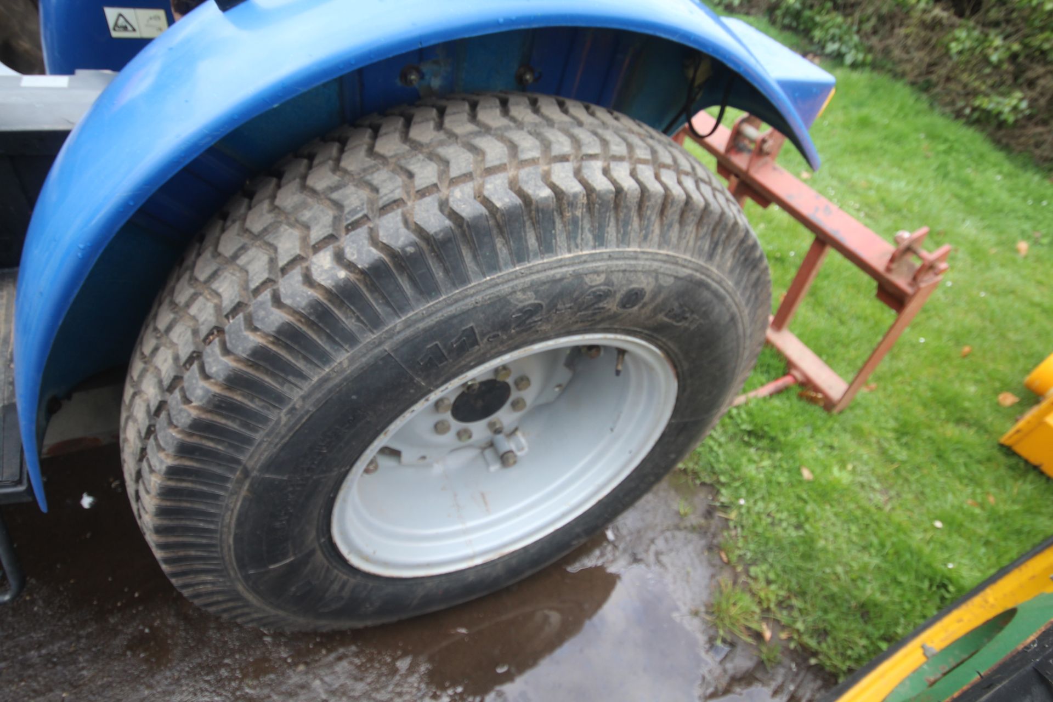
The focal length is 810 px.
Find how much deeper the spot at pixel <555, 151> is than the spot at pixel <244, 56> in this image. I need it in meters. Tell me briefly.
I'd say 0.164m.
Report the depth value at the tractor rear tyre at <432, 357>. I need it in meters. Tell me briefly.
Somewhere near 1.093m.
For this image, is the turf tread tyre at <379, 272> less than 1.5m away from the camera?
Yes
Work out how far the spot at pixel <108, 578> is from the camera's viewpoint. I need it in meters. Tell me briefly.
About 1.626m from the camera.
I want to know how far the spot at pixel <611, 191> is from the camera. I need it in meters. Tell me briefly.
The spot at pixel <611, 191> sits about 1.106m away.
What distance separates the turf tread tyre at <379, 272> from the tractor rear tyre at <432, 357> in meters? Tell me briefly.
It's about 0.146m.
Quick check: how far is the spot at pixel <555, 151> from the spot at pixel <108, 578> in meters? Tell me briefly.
Approximately 1.260m.
